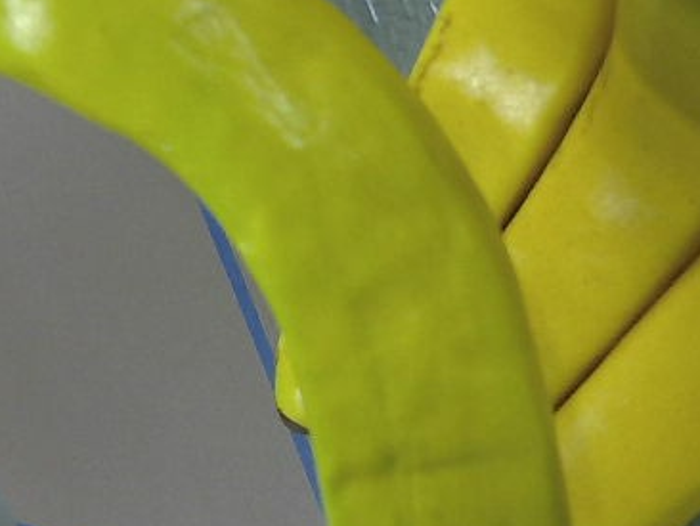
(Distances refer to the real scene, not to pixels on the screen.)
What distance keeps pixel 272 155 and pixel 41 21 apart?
4.0 cm

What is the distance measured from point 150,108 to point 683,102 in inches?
3.42

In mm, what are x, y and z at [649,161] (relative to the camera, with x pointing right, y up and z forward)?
(55, 18, 159)

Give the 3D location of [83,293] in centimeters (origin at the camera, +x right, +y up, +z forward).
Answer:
(-14.2, -1.6, 48.3)

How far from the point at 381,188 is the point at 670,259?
7.7cm

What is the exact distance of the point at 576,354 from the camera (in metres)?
0.186

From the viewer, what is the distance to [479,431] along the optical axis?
116 mm

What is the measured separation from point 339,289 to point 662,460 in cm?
9.7

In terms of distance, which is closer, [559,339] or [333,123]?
[333,123]

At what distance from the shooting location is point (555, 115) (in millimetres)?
172

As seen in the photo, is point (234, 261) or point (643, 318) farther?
point (234, 261)

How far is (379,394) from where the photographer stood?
0.388 feet

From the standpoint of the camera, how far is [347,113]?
0.381 feet

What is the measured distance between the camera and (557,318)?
185 millimetres

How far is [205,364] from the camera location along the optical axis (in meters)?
0.428

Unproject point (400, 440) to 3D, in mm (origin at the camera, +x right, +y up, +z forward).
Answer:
(7, -23, 118)

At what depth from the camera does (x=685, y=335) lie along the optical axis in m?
0.168

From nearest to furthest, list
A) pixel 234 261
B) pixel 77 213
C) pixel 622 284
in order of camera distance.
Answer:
1. pixel 622 284
2. pixel 234 261
3. pixel 77 213

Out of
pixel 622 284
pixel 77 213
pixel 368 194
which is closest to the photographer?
pixel 368 194

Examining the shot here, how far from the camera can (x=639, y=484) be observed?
18.6 centimetres

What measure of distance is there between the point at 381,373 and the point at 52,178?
0.376 m

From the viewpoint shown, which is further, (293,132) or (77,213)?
(77,213)
